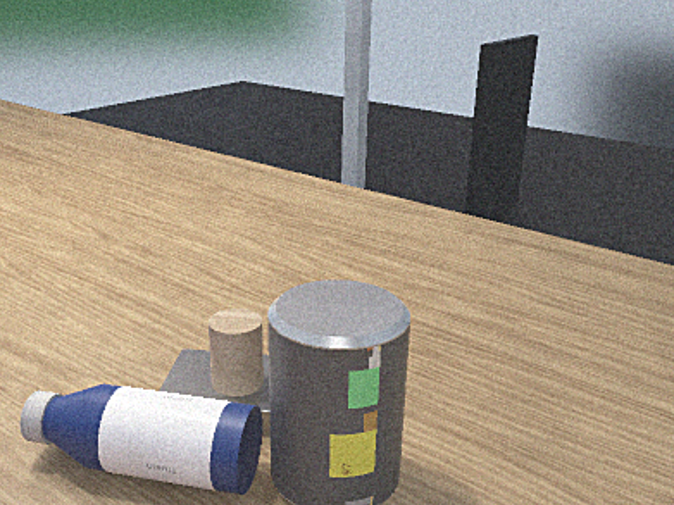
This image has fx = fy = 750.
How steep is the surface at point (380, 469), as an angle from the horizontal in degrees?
Approx. 90 degrees.
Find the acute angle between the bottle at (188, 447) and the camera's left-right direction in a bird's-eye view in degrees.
Approx. 11 degrees.
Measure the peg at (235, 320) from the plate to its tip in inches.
Approx. 1.8 inches.
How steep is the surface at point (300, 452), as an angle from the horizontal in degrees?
Approx. 90 degrees.
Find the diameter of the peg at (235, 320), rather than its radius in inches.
Approx. 1.3 inches.
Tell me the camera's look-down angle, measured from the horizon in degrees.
Approx. 22 degrees.
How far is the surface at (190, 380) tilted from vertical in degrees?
Approx. 90 degrees.
